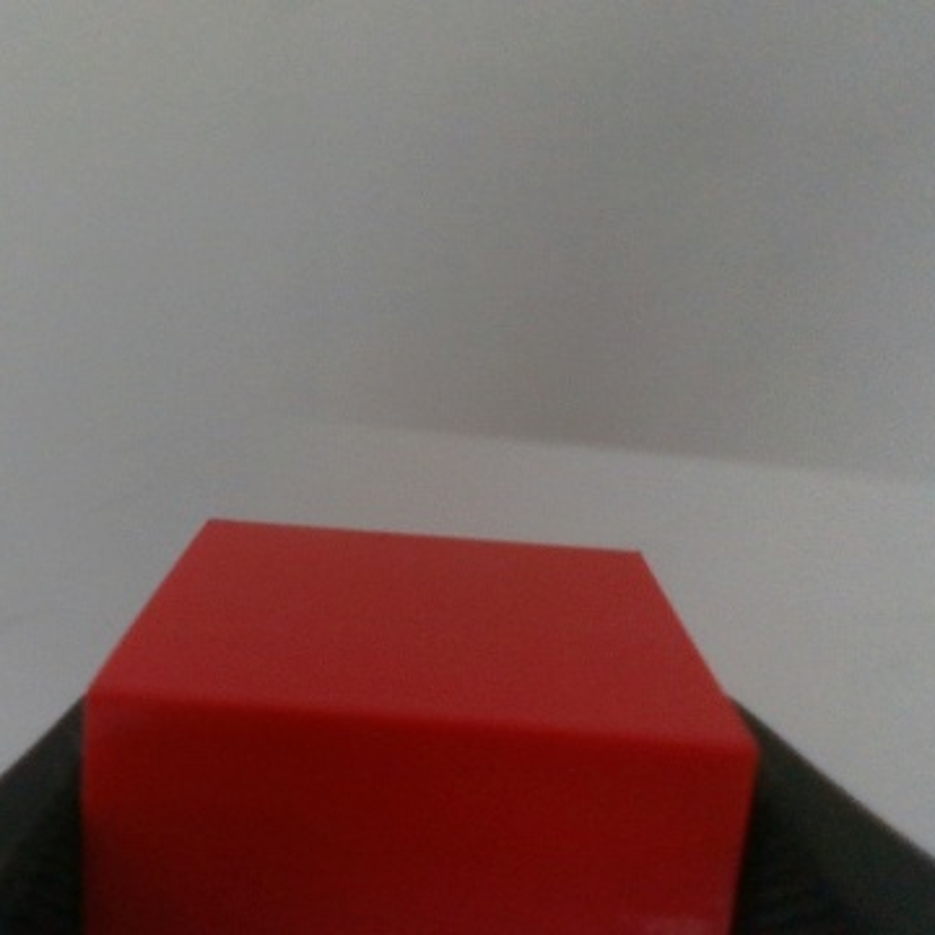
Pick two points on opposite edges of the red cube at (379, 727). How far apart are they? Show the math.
Real size ≈ 5.4 cm
Endpoints: (87, 727), (744, 727)
Apparent size = 744 - 87 = 657 px
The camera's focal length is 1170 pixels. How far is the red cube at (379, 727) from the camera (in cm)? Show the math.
Depth = focal length × real size / apparent size = 1170 × 5.4 / 657 = 9.6 cm
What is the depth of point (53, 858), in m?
0.09
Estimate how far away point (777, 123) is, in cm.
17.1
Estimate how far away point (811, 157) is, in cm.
17.2
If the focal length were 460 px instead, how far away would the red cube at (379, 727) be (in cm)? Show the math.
Depth = focal length × real size / apparent size = 460 × 5.4 / 657 = 3.8 cm
